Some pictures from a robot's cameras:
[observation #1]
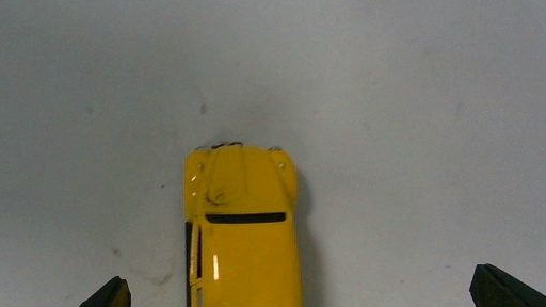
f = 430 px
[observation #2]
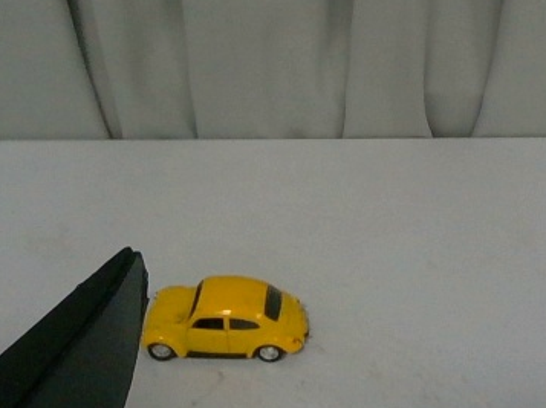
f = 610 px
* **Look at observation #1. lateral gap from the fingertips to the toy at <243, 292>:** left: 1 cm
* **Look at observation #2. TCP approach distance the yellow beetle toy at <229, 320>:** 16 cm
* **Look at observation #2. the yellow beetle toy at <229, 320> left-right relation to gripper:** left
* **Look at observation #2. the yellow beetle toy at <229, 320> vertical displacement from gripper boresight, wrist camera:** down: 20 cm
